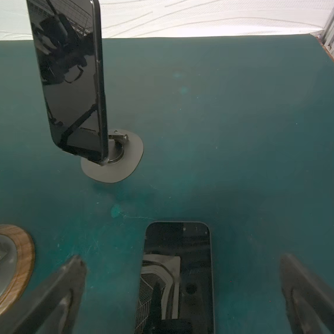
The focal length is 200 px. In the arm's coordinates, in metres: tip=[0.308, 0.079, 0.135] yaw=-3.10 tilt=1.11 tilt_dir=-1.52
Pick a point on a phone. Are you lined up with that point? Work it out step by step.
Phone: pixel (177, 246)
Spot straight below the gripper: (181, 288)
Error right in the picture ≈ -0.004 m
Error up in the picture ≈ 0.035 m
Picture right, in the arm's axes = (cos(yaw), sin(yaw)) = (cos(-3.10), sin(-3.10)) = (-0.999, -0.042)
Picture up, in the arm's axes = (-sin(yaw), cos(yaw)) = (0.042, -0.999)
Move = error right × picture right + error up × picture up = -0.004 × (-0.999, -0.042) + 0.035 × (0.042, -0.999) = (0.005, -0.035) m
Goal = tip + move = (0.308, 0.079) + (0.005, -0.035) = (0.313, 0.044) m
Distance to move = √(0.005² + (-0.035)²) = 0.035 m
Lined up (within 0.02 m)? 0.035 ≥ 0.02, so no
